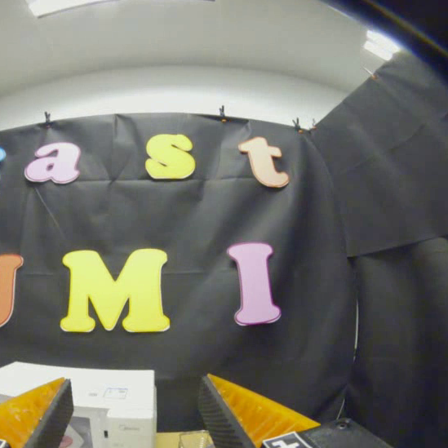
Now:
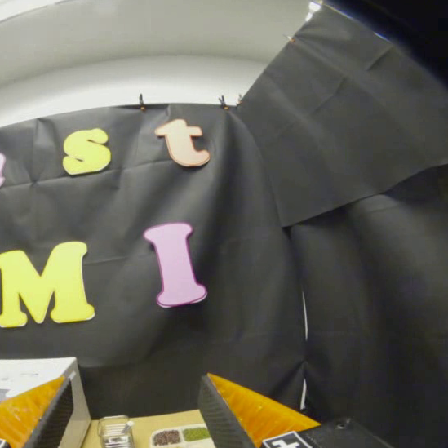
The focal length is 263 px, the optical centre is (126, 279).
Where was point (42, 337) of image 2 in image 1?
[109, 345]
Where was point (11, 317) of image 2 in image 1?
[77, 321]
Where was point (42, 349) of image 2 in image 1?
[106, 357]
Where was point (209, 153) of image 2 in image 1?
[288, 176]
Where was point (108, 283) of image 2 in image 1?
[186, 296]
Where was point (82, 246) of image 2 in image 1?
[162, 255]
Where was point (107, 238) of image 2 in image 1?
[187, 249]
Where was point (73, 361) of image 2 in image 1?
[152, 374]
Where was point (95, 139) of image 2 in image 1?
[180, 146]
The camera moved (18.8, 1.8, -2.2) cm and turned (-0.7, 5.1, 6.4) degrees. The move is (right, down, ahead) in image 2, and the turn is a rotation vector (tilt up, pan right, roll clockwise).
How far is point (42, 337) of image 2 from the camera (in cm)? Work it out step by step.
Match in image 1: (109, 345)
Lens distortion: too large to triangulate
Estimated depth ≈ 86.1 cm
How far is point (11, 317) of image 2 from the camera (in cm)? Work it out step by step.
Match in image 1: (77, 321)
Lens distortion: too large to triangulate
Estimated depth ≈ 87.1 cm
